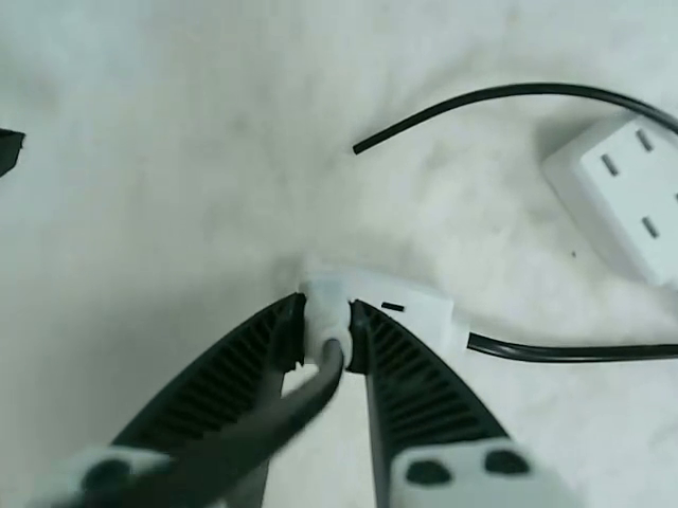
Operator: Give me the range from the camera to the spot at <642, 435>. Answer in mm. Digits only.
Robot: 159
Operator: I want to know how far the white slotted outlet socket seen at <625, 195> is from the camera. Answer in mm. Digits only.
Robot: 139
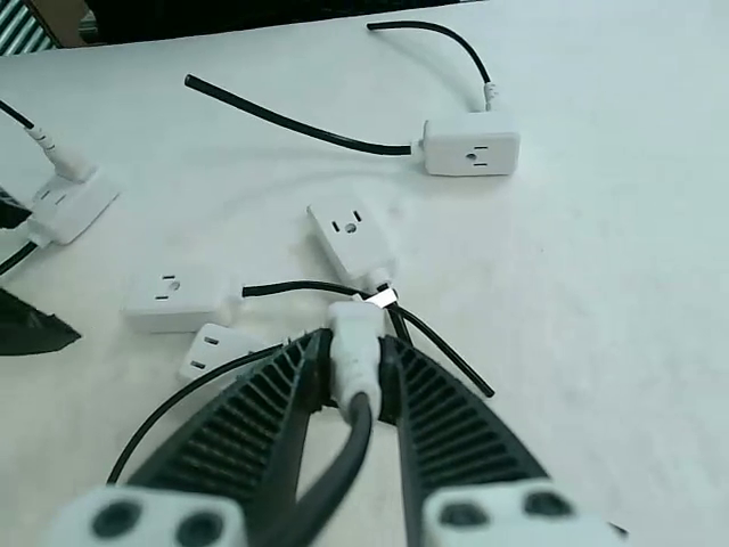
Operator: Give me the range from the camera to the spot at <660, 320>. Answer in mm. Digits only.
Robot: 234
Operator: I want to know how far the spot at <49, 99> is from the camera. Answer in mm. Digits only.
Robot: 376
